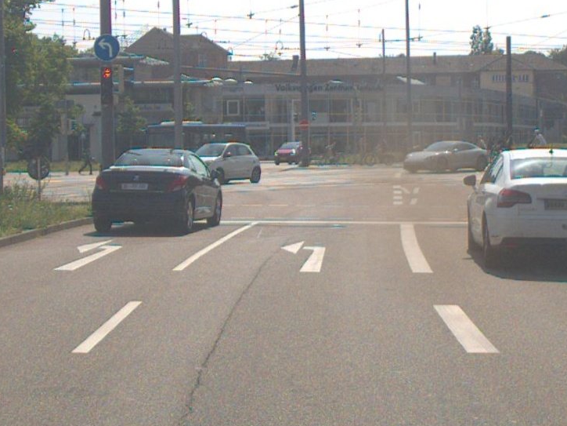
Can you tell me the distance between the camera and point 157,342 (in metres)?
9.87

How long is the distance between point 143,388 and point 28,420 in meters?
1.09

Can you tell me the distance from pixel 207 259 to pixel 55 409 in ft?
30.9

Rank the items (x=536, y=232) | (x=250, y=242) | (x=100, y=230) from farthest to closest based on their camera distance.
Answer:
1. (x=100, y=230)
2. (x=250, y=242)
3. (x=536, y=232)

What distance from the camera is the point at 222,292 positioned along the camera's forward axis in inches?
515

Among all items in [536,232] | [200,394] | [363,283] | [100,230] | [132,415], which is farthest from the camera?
[100,230]

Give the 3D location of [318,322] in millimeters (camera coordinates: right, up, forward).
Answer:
(300, -895, 10974)

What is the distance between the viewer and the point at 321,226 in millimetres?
23910

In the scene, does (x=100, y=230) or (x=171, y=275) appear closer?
(x=171, y=275)

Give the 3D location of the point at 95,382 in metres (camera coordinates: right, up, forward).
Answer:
(-1.22, -1.04, 8.21)

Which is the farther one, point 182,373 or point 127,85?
point 127,85

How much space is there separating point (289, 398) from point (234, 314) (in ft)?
12.0

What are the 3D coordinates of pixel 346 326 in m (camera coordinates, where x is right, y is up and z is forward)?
(0.53, -0.92, 10.81)

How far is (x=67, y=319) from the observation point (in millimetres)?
11019

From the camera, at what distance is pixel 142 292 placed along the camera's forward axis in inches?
508

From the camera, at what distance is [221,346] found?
9784 mm

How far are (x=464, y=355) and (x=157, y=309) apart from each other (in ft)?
11.0

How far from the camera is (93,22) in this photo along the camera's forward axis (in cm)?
2842

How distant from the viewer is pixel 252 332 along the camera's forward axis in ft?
34.2

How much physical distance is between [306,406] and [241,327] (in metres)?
3.27

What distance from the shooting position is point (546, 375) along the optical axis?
8.59 m

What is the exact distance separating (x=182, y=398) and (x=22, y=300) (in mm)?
5018

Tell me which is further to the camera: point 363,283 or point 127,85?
point 127,85
